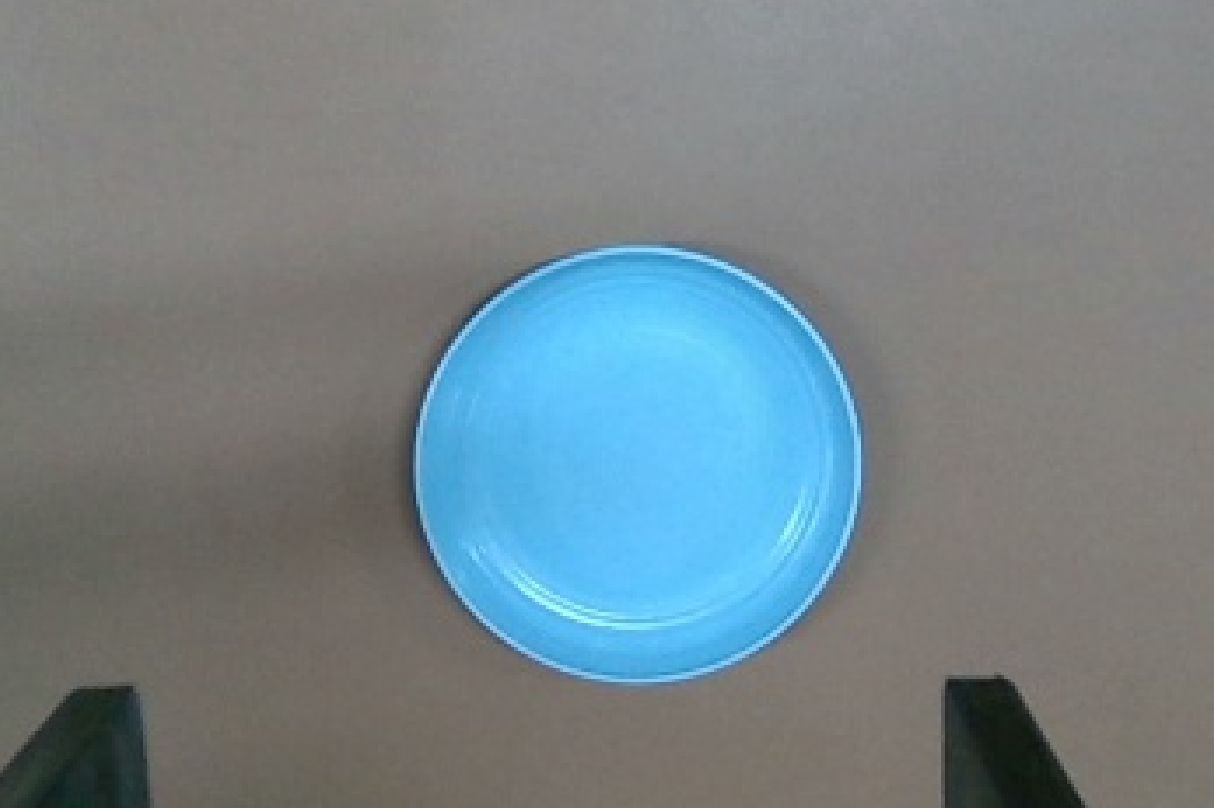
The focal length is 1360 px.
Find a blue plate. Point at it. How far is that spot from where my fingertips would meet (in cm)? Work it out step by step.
Where the fingertips would meet: pixel (548, 701), depth: about 16.4 cm
Blue plate: pixel (641, 445), depth: about 61.3 cm
Ahead = object depth - fingertip depth = 61.3 - 16.4 = 44.9 cm
Right of the fingertips: about 1.3 cm
Down from the fingertips: about 4.8 cm
Total distance = sqrt(ahead^2 + right^2 + down^2) = sqrt(44.9^2 + 1.3^2 + 4.8^2) = 45.2 cm
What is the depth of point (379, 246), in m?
0.610
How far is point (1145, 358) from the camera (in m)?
0.621
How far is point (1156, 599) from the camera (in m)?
0.630
